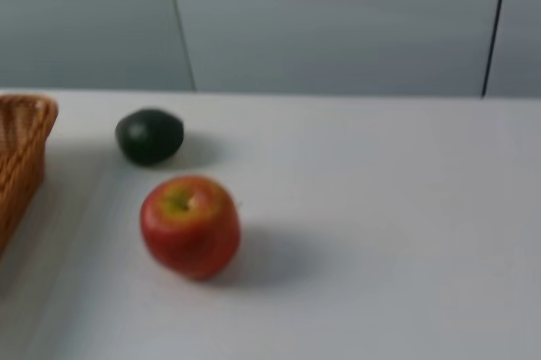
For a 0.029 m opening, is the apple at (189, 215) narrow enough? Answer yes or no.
No
